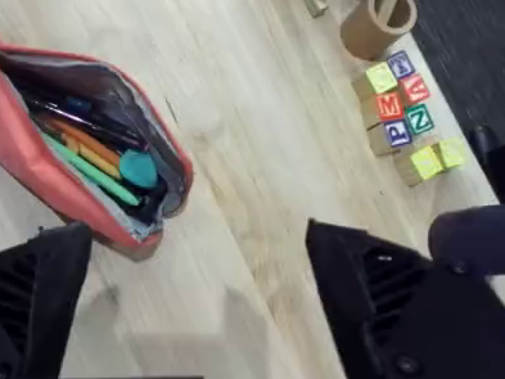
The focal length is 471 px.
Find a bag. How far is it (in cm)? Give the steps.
Pixel: (26, 148)
Opposite edges: (29, 189), (114, 66)
Span in the image = sqrt((114 - 29)^2 + (189 - 66)^2) = 150 px
Actual span: about 12.1 cm
Distance = focal length * actual span / span in the image = 471 * 12.1 / 150 = 38.0 cm
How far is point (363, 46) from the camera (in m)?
0.526
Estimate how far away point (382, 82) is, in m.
0.509
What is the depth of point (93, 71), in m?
0.377
